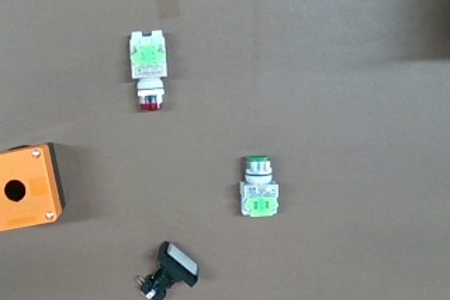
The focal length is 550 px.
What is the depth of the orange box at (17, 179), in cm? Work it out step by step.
Real span ≈ 7.9 cm
Opposite edges: (12, 150), (27, 226)
Span in pixels = sqrt((27 - 12)^2 + (226 - 150)^2) = 77 px
Distance from the camera = focal length * real span / span in pixels = 550 * 7.9 / 77 = 56.4 cm
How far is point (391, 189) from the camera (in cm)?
60.8
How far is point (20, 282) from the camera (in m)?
0.620
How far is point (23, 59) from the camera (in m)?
0.594
